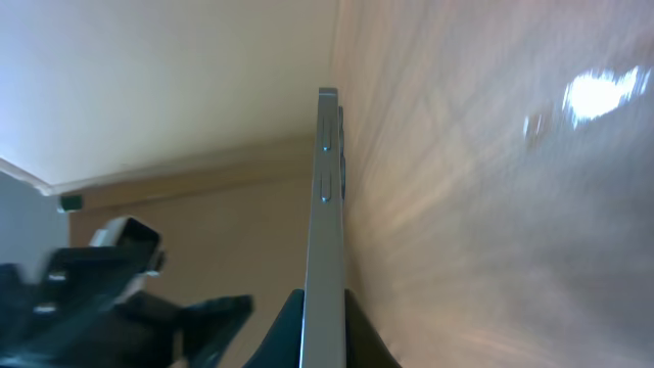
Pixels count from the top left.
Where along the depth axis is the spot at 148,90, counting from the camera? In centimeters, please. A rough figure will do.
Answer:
64 centimetres.
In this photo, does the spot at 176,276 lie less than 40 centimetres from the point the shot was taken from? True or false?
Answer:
False.
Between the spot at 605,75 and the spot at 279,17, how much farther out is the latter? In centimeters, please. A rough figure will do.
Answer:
40 centimetres.
